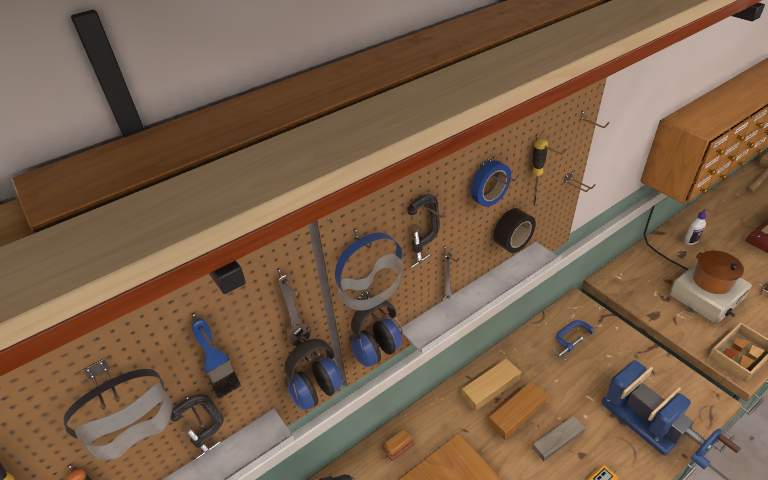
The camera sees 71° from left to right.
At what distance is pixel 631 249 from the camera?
226.1 cm

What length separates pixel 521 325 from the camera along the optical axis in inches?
78.90

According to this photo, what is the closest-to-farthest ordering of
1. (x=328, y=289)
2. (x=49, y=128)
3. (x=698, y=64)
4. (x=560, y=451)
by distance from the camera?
1. (x=49, y=128)
2. (x=328, y=289)
3. (x=560, y=451)
4. (x=698, y=64)

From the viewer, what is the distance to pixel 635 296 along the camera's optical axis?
207.3cm

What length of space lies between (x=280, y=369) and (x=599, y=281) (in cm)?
142.1

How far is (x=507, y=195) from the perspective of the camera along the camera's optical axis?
143.8 cm

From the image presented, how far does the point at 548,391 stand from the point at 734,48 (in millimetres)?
1349

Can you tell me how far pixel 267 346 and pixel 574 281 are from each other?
4.494ft

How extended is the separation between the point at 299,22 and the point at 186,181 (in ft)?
1.119

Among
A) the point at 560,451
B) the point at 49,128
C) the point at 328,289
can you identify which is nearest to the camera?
the point at 49,128

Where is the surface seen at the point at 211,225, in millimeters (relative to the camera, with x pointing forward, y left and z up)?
(596, 190, 16)

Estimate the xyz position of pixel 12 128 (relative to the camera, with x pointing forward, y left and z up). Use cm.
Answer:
(68.2, 46.8, 14.1)

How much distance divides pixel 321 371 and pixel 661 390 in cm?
119.7

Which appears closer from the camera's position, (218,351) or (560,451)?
(218,351)

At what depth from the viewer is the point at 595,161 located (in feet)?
5.544

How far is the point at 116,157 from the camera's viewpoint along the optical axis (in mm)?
710

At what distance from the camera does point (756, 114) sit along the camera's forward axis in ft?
6.012

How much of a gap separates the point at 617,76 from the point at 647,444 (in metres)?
1.096

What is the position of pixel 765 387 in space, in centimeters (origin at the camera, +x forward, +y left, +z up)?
(249.7, -176.2, -68.1)

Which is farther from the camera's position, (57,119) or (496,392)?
(496,392)

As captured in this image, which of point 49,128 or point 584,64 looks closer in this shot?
point 49,128

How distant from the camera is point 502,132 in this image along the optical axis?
1277 mm

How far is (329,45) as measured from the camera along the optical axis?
0.896 m
